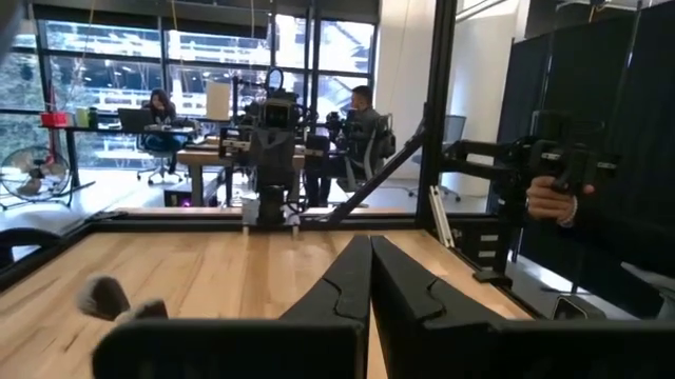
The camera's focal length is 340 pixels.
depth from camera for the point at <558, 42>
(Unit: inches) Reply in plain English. The range from the camera to the point at <558, 42> is 94.4 inches.
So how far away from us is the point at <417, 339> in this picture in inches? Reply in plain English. The range from the camera to the point at <417, 339> is 2.4 inches.
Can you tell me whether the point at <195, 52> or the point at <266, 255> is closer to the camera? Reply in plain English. Out of the point at <195, 52> and the point at <266, 255>, closest to the camera is the point at <266, 255>.
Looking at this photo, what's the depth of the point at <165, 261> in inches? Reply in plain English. The photo places the point at <165, 261> at a depth of 23.2 inches.
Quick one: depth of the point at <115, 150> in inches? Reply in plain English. In camera coordinates, the point at <115, 150> has a depth of 145.1 inches.
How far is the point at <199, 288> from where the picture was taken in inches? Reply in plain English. The point at <199, 288> appears at a camera distance of 20.1 inches.
